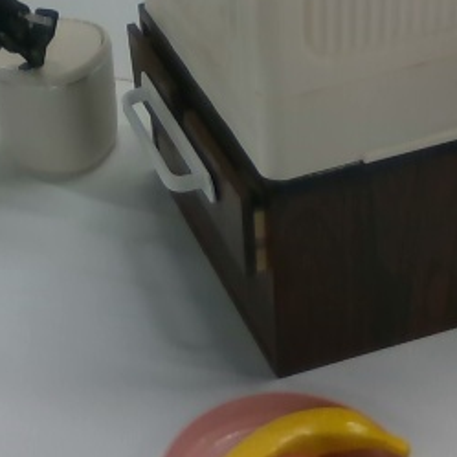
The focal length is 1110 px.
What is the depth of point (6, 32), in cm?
110.4
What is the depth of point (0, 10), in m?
1.060
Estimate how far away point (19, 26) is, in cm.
109.6
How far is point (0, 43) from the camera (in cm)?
114.0
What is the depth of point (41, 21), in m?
1.099
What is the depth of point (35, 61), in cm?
118.6
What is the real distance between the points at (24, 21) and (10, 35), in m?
0.028
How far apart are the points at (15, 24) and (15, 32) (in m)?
0.020
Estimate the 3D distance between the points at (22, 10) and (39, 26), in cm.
2.4
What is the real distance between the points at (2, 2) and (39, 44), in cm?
8.5
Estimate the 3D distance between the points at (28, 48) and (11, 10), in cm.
8.3
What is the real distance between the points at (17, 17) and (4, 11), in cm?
2.2
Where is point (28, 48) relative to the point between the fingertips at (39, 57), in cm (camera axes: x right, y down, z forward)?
-1.0, -0.6, -5.2
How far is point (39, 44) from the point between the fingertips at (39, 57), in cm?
7.3
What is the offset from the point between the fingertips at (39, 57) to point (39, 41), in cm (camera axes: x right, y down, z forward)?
0.3, -1.1, -8.2
